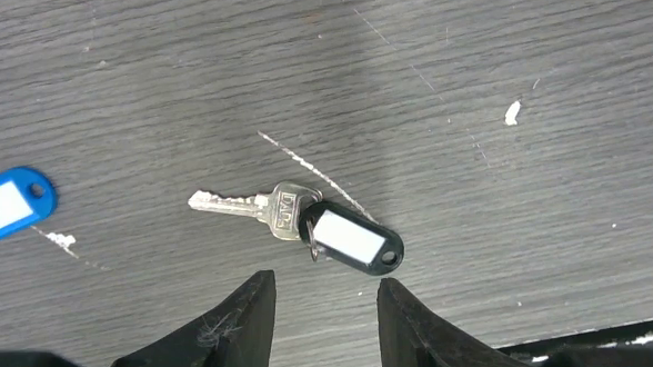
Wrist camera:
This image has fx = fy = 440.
**The blue tagged key @ [18, 198] would fall on which page of a book spread, right or left, if the image is printed as-is?
1: right
2: left**
2

**If only the left half of the picture were kept, would the blue tagged key @ [18, 198] be cropped out?
1: yes
2: no**
2

